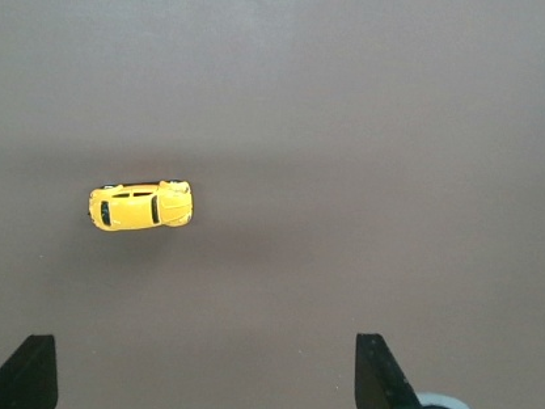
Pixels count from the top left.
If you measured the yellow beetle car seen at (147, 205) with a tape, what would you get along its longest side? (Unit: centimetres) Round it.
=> 10 cm
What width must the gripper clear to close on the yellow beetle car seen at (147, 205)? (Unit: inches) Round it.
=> 2 in
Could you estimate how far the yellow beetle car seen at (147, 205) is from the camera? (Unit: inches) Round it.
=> 20 in
